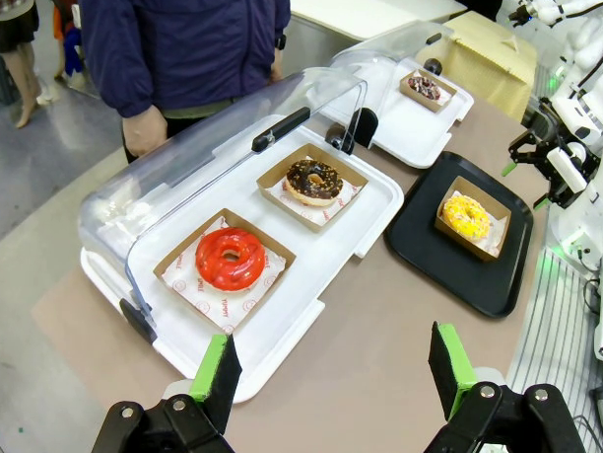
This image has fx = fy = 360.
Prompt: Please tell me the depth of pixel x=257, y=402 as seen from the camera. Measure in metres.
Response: 0.391 metres

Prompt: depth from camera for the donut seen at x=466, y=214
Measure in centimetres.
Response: 59.5 centimetres

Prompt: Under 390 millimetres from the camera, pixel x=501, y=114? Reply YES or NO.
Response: NO

